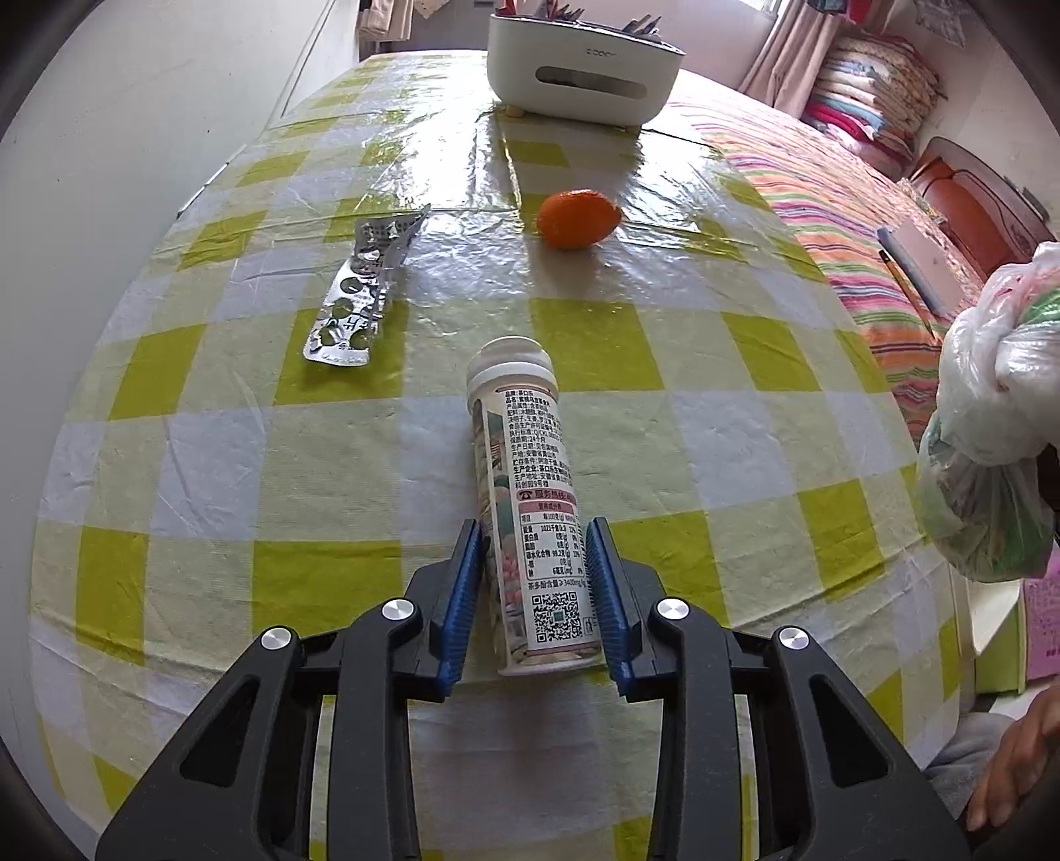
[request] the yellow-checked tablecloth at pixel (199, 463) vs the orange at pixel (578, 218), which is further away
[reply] The orange.
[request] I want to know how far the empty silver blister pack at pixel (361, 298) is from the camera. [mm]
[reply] 169 mm.
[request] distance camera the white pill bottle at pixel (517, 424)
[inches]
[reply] 4.9 in.
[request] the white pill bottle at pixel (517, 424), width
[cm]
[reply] 2.8 cm.
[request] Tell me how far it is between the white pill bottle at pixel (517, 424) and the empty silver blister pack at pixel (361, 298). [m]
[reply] 0.104 m.
